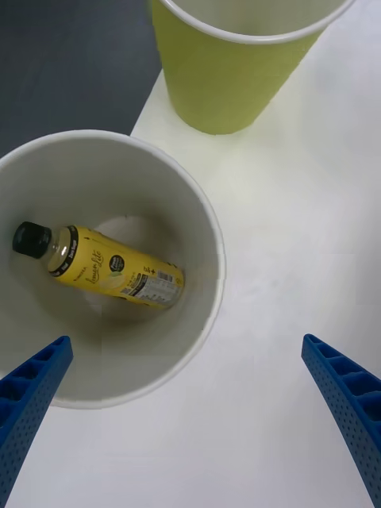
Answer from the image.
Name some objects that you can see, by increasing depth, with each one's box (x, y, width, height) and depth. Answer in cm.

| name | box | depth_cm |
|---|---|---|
| yellow-green bucket | [152, 0, 202, 134] | 27.8 |
| yellow bottle | [13, 221, 171, 88] | 30.3 |
| white bucket | [0, 130, 225, 278] | 34.3 |

